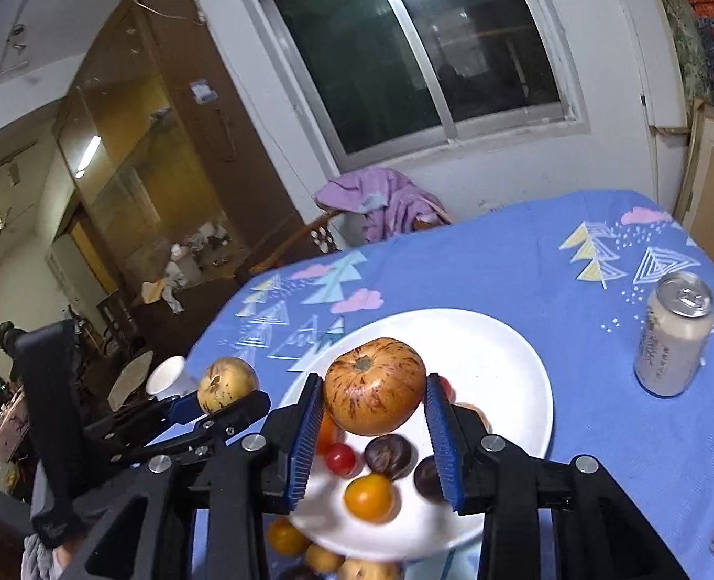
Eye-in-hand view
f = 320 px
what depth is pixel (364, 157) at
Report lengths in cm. Approx. 145.8 cm.
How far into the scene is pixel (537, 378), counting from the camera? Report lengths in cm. Approx. 22.2 cm.
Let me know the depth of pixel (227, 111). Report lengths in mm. Approx. 1177 mm.
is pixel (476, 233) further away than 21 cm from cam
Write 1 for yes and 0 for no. 1
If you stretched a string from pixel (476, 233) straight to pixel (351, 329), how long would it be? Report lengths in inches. Approx. 10.0 in.
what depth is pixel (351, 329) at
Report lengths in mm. Approx. 440 mm.
